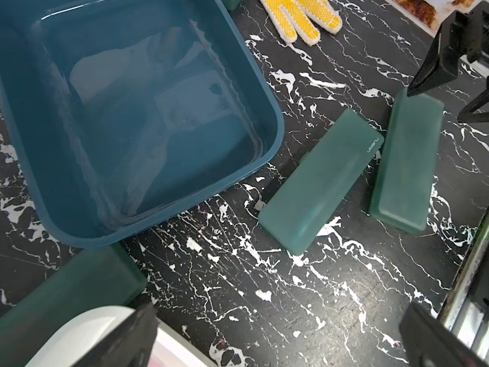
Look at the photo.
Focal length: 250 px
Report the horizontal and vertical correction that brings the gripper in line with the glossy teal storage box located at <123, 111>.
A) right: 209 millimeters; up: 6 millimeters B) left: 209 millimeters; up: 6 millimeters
B) left: 209 millimeters; up: 6 millimeters
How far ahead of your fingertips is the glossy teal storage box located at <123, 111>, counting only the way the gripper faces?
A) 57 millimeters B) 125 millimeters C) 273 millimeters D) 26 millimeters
C) 273 millimeters
